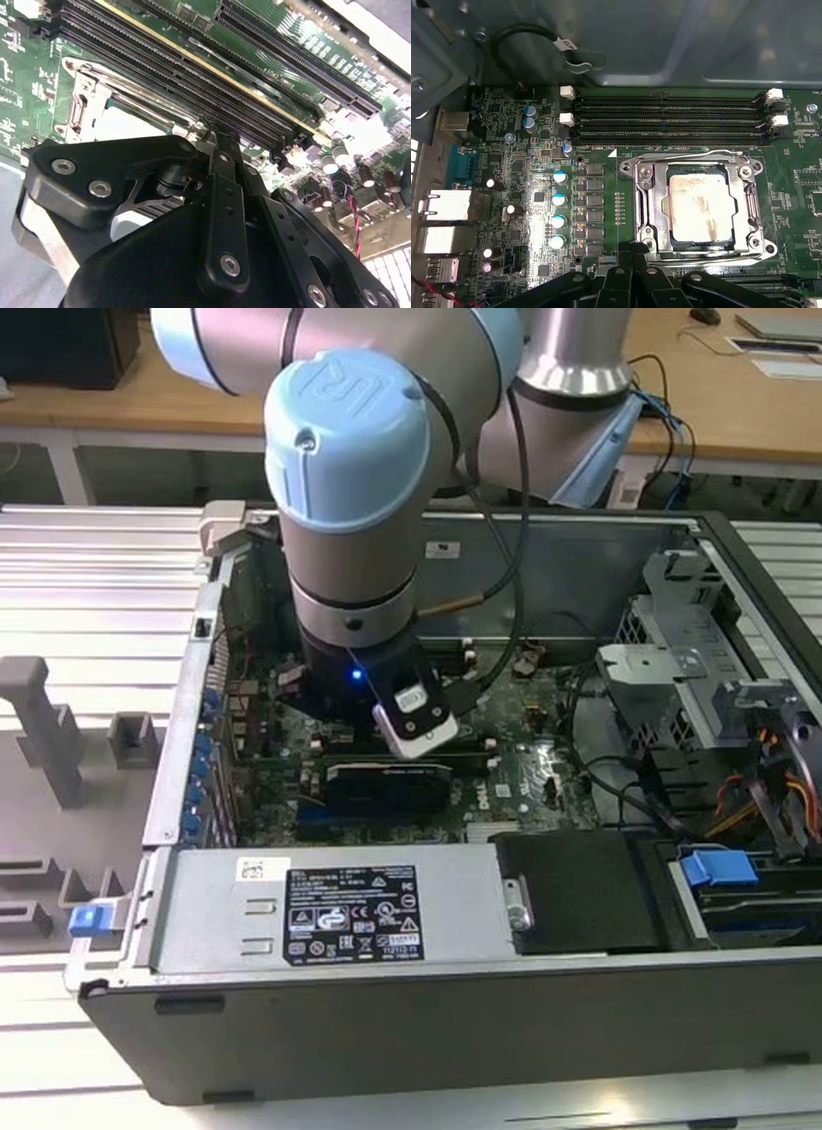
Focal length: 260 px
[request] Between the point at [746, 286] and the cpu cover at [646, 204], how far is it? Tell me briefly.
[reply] Roughly 81 mm in a straight line.
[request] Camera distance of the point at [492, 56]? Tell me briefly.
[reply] Estimated at 146 mm.
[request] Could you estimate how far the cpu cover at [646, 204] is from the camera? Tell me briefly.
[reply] Roughly 167 mm from the viewpoint.
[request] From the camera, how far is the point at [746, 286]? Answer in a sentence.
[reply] The point at [746, 286] sits about 161 mm away.
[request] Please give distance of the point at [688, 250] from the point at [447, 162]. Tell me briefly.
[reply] Estimated: 163 mm.
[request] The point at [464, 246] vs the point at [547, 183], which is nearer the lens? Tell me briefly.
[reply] Should be the point at [464, 246].
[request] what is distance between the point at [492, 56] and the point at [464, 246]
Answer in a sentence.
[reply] I'd say 111 mm.
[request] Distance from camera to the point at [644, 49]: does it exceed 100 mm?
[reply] Yes.
